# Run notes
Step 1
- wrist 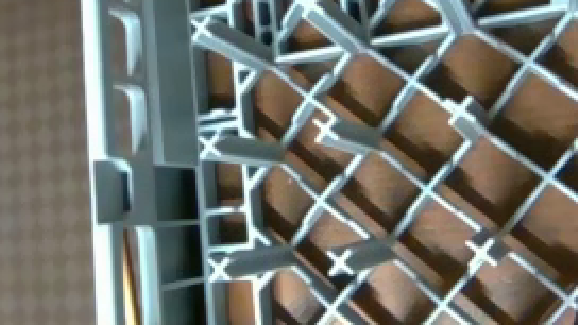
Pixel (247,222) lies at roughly 38.0 cm from the camera.
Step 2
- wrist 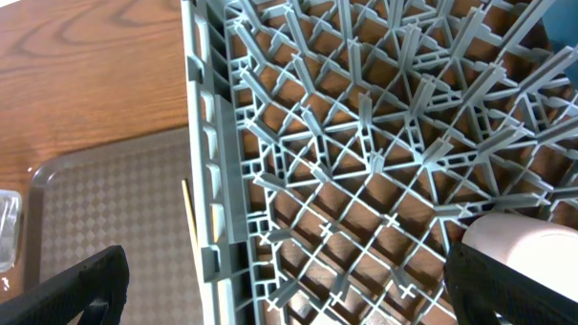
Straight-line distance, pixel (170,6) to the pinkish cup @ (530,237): 50.2 cm.
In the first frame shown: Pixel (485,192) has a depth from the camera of 34.5 cm.
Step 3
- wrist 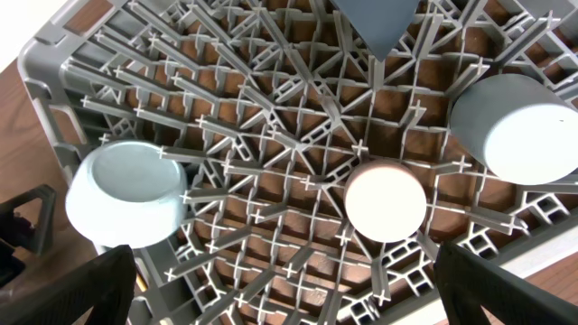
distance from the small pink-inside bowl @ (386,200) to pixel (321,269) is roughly 14.6 cm
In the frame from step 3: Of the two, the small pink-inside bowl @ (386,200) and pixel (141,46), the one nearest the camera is the small pink-inside bowl @ (386,200).
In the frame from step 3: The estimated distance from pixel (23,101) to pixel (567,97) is 71.0 cm.
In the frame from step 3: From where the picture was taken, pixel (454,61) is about 29.7 cm away.
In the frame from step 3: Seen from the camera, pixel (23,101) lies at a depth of 47.7 cm.
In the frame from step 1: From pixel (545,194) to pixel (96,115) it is 21.1 cm.
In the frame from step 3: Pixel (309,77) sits 32.9 cm from the camera.
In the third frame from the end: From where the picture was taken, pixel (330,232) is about 36.7 cm away.
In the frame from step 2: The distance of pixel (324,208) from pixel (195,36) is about 23.0 cm.
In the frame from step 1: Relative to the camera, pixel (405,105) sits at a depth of 35.3 cm.
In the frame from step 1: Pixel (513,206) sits 34.0 cm from the camera.
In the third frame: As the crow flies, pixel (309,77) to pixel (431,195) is 18.0 cm.
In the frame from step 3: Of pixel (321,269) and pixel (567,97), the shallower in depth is pixel (567,97).
